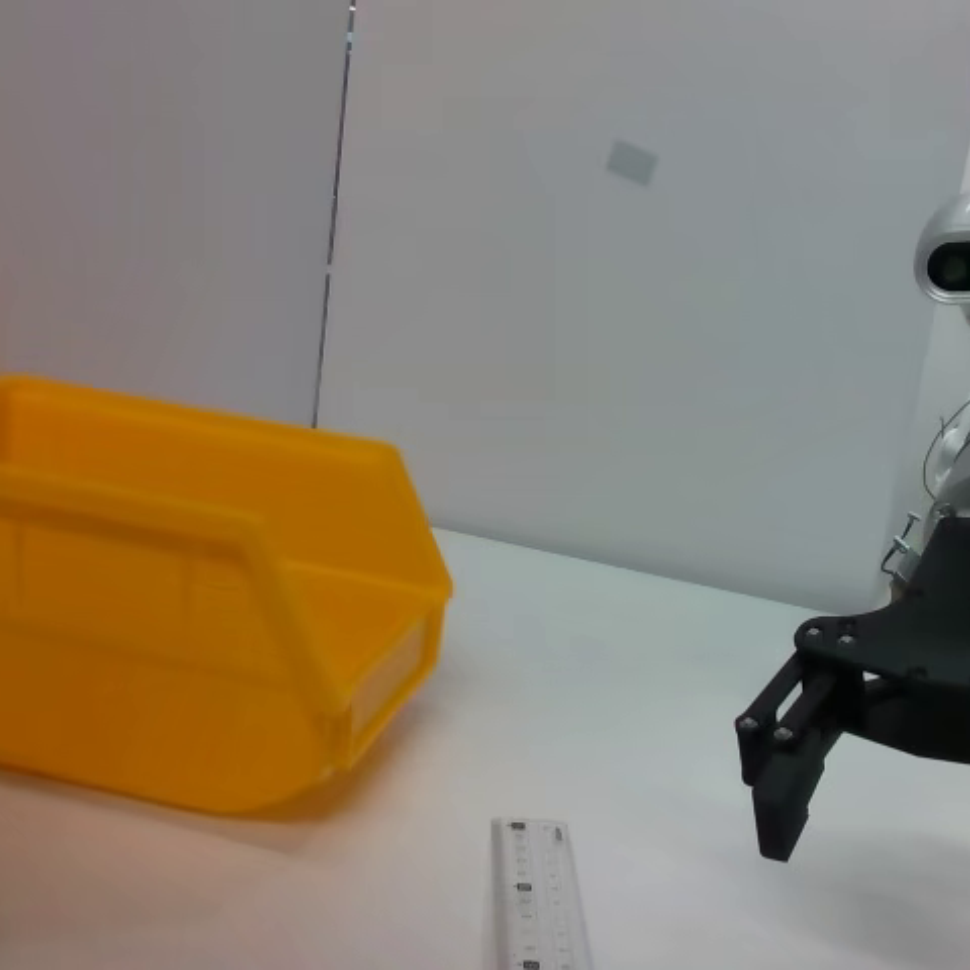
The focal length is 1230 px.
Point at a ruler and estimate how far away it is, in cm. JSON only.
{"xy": [538, 898], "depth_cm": 43.0}
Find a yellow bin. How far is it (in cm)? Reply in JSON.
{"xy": [188, 605], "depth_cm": 42.7}
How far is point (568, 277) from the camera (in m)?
0.812
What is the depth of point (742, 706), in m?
0.633
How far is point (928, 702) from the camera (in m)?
0.356
